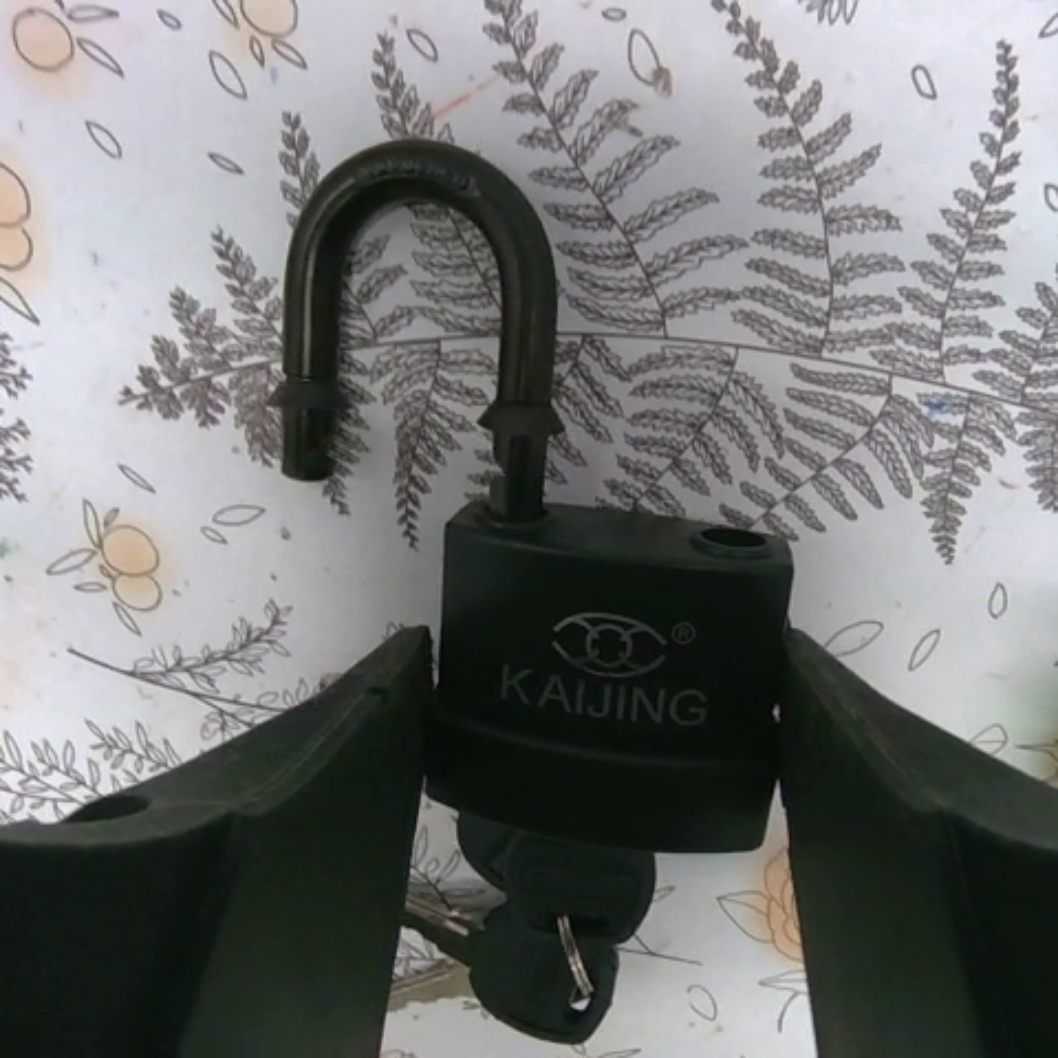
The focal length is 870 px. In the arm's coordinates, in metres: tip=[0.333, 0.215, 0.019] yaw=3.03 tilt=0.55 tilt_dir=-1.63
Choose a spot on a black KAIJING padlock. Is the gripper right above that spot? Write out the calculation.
Black KAIJING padlock: pixel (609, 666)
Going straight down, the gripper lands at: (605, 650)
Gap right in the picture ≈ 0.002 m
Gap up in the picture ≈ 0.007 m
Picture right, in the arm's axes = (cos(yaw), sin(yaw)) = (cos(3.03), sin(3.03)) = (-0.994, 0.111)
Picture up, in the arm's axes = (-sin(yaw), cos(yaw)) = (-0.111, -0.994)
Move = gap right × picture right + gap up × picture up = 0.002 × (-0.994, 0.111) + 0.007 × (-0.111, -0.994) = (-0.003, -0.007) m
New position = tip + move = (0.333, 0.215) + (-0.003, -0.007) = (0.330, 0.208) m
Length of the move = √((-0.003)² + (-0.007)²) = 0.008 m
Lined up (within 0.02 m)? 0.008 < 0.02, so yes
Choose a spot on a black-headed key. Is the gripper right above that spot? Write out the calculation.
Black-headed key: pixel (541, 981)
Going straight down, the gripper lands at: (605, 650)
Gap right in the picture ≈ -0.011 m
Gap up in the picture ≈ -0.062 m
Picture right, in the arm's axes = (cos(yaw), sin(yaw)) = (cos(3.03), sin(3.03)) = (-0.994, 0.111)
Picture up, in the arm's axes = (-sin(yaw), cos(yaw)) = (-0.111, -0.994)
Move = gap right × picture right + gap up × picture up = -0.011 × (-0.994, 0.111) + (-0.062) × (-0.111, -0.994) = (0.018, 0.060) m
New position = tip + move = (0.333, 0.215) + (0.018, 0.060) = (0.351, 0.275) m
Length of the move = √(0.018² + 0.060²) = 0.063 m
Lined up (within 0.02 m)? 0.063 ≥ 0.02, so no
